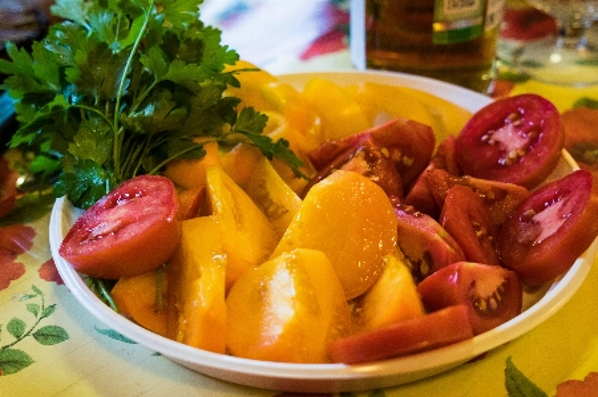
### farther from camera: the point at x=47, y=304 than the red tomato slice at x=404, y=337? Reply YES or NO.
YES

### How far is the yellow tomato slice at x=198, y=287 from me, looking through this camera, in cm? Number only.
41.7

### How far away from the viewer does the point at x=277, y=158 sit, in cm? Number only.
52.2

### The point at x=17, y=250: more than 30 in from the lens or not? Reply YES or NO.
NO

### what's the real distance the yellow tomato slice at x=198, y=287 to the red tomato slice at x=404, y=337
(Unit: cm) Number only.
9.9

